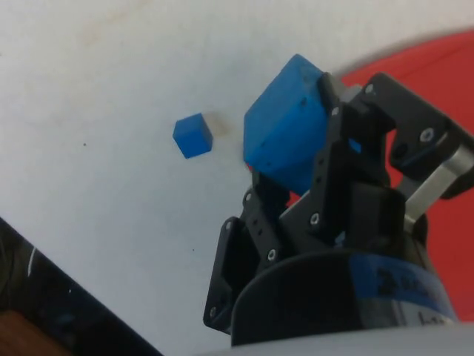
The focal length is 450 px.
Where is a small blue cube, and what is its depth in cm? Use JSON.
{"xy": [192, 136], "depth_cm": 43.2}
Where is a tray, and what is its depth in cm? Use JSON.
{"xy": [438, 82], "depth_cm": 41.1}
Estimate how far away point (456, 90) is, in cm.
41.6
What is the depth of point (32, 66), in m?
0.431
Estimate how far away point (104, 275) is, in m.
0.609
